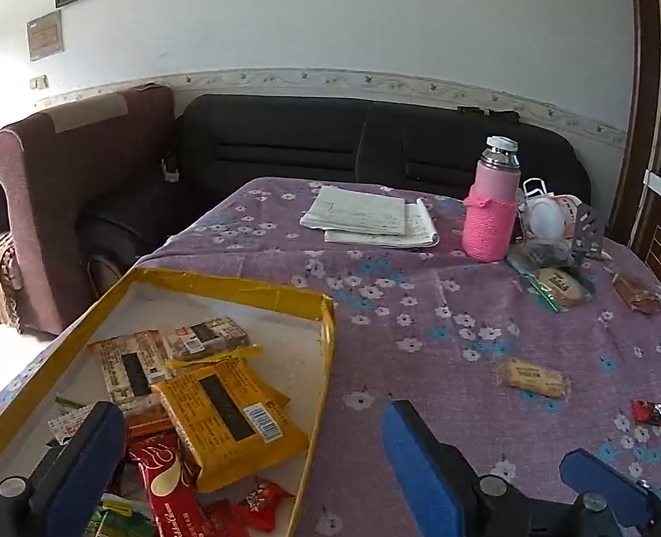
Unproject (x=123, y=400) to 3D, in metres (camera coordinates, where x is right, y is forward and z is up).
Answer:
(-0.155, 0.258, -0.101)

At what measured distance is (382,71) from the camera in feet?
5.419

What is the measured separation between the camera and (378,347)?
0.398 m

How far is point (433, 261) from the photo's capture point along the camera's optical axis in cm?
54.5

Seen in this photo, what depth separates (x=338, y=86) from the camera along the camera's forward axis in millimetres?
1705

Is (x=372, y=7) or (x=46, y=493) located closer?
(x=46, y=493)

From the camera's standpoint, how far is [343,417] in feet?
1.033

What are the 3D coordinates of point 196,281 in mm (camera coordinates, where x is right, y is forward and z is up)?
(-144, 406, -13)

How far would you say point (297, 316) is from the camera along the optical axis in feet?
1.331

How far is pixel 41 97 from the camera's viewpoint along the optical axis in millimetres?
1857

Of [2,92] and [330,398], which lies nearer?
[330,398]

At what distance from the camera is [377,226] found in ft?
2.081

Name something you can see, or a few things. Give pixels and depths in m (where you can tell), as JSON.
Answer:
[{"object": "small red candy", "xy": [653, 413]}, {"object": "shallow yellow box lid", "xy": [324, 367]}, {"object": "big yellow pack", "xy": [231, 415], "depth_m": 0.244}, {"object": "pale biscuit pack", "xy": [531, 378], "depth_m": 0.359}, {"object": "pink sleeved flask", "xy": [492, 205], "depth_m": 0.538}, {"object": "dark sofa", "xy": [336, 144], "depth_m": 1.583}]

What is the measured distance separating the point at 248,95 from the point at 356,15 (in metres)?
0.647

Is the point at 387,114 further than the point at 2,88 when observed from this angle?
No

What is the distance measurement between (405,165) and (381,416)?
1370 millimetres

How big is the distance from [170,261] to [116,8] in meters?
2.009

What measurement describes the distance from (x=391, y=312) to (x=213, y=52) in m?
1.785
